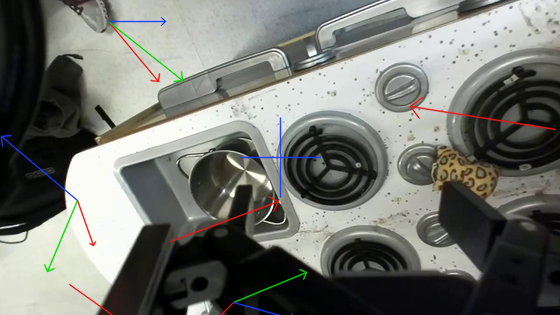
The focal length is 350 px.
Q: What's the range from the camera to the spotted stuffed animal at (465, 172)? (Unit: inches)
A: approx. 13.9 in
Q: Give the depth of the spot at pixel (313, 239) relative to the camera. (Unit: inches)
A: approx. 19.2 in
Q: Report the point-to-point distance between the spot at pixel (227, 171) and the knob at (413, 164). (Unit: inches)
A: approx. 9.9 in
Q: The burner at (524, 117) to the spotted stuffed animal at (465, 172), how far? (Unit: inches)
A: approx. 3.0 in
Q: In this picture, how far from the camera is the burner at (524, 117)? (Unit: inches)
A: approx. 13.4 in
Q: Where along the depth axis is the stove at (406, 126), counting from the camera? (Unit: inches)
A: approx. 15.0 in
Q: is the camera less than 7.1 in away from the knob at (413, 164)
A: no
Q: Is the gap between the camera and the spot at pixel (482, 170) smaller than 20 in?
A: yes
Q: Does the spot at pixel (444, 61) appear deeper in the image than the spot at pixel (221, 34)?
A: no
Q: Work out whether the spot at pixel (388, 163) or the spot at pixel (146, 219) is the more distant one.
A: the spot at pixel (146, 219)
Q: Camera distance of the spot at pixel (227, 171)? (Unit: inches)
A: approx. 19.6 in
